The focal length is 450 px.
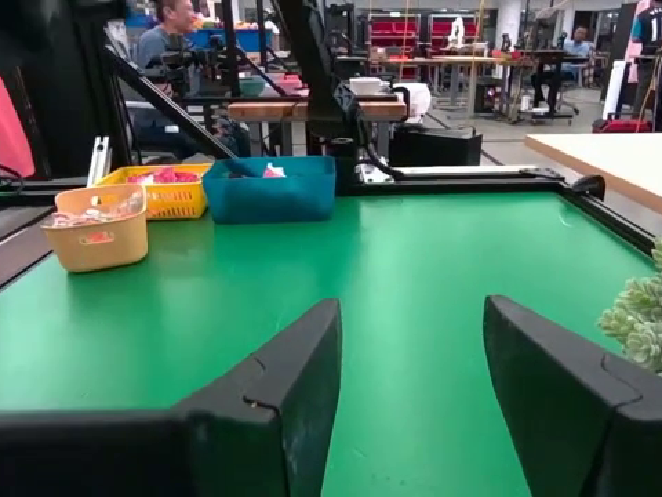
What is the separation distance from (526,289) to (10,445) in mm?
495

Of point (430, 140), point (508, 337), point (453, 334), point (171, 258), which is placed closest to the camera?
point (508, 337)

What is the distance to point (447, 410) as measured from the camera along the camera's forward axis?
0.316 metres

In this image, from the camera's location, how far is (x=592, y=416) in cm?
6.1

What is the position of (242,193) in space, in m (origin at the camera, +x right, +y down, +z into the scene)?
(-0.127, -0.079, 0.658)

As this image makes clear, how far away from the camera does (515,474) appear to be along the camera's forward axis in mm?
265

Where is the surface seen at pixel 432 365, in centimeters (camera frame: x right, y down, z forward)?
(8.4, 9.6, 36.3)

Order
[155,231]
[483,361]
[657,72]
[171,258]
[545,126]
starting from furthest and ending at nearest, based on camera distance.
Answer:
[545,126], [657,72], [155,231], [171,258], [483,361]

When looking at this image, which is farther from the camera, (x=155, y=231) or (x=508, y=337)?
(x=155, y=231)

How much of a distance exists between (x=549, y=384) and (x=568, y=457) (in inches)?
0.44

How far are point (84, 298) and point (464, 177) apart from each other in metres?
0.643

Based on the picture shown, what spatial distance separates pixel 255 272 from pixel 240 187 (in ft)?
0.566

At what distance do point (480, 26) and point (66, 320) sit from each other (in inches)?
182.15

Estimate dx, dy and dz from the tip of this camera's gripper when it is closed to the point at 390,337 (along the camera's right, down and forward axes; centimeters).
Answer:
(3.5, 6.2, 29.3)

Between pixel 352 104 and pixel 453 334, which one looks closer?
pixel 453 334

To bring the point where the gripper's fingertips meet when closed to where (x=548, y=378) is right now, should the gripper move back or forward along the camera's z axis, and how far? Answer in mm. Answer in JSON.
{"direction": "back", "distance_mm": 35}

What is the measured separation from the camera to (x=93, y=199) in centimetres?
62.9

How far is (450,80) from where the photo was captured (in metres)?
4.416

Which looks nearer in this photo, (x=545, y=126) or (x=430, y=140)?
(x=430, y=140)

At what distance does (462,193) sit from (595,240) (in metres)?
0.253

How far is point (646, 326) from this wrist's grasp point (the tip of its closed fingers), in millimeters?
187

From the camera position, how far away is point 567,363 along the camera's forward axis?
0.069 metres

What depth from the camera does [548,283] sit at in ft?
1.568

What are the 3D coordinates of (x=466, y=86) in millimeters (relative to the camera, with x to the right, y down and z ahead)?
(1387, -1654, 4438)

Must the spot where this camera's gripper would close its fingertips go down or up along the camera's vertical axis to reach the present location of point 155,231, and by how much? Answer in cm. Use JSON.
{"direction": "up", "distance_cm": 4.3}

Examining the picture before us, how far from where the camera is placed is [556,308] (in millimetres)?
431

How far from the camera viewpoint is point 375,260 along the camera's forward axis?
21.66 inches
